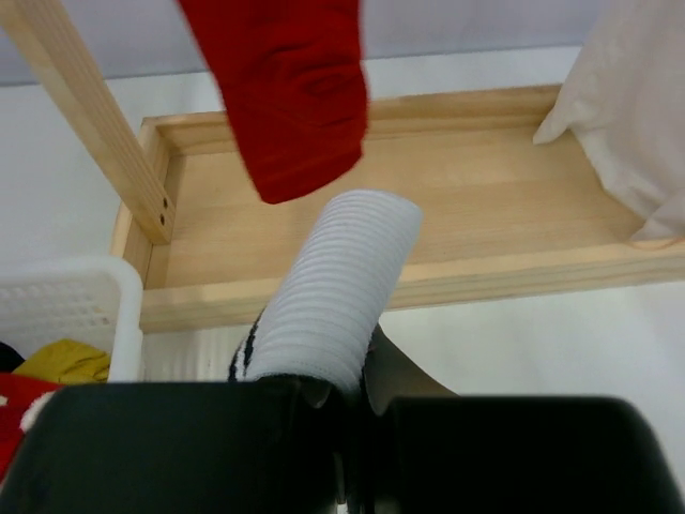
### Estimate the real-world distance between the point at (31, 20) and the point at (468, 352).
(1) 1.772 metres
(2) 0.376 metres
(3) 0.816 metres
2

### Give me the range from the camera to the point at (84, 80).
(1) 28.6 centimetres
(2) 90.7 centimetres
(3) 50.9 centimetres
1

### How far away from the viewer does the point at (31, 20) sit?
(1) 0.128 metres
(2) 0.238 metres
2

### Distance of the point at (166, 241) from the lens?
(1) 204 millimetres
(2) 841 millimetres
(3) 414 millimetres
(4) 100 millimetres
3

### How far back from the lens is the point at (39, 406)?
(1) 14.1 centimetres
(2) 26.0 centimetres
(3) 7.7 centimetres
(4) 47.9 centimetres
2

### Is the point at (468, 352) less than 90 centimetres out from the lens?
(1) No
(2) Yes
2

